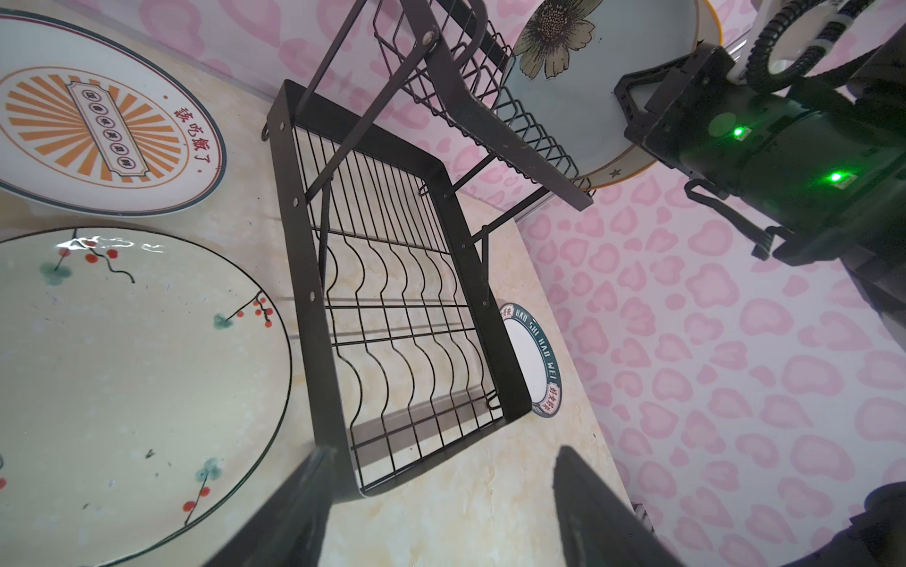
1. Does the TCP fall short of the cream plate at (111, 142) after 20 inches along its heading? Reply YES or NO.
NO
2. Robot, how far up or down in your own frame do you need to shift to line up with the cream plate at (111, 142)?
Estimate: 2.7 inches up.
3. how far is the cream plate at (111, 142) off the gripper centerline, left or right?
About 10.8 inches left, I think.
